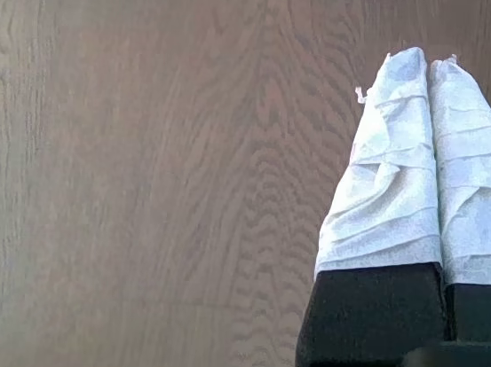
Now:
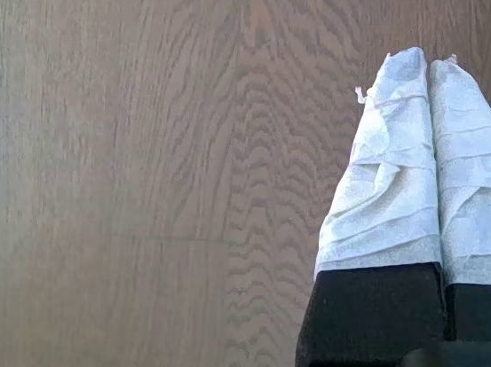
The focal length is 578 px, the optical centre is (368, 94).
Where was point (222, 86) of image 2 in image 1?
[237, 158]
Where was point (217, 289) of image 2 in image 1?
[220, 355]
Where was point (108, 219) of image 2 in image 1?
[122, 283]
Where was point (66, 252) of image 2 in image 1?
[77, 316]
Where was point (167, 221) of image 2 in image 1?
[177, 285]
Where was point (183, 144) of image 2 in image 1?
[197, 211]
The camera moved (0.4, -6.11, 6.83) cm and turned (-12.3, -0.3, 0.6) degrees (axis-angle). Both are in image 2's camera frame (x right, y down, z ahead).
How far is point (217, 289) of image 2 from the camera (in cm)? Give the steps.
Match in image 1: (220, 355)
Lens distortion: small
With the camera's turn undone = (220, 355) rotated by (12.3, 0.3, -0.6) degrees = (235, 218)
Shift in y = 218 − 289 = -71 px
Pixels from centre = 218 − 94 = 124 px
Depth = (focal length × move down − pixels from centre × move ahead) ÷ shift = (578 × (-6.11) − 124 × 6.83) ÷ (-71) = (-3531.58 − 846.92) ÷ (-71) = -4378.5 ÷ (-71) = 61.7 cm
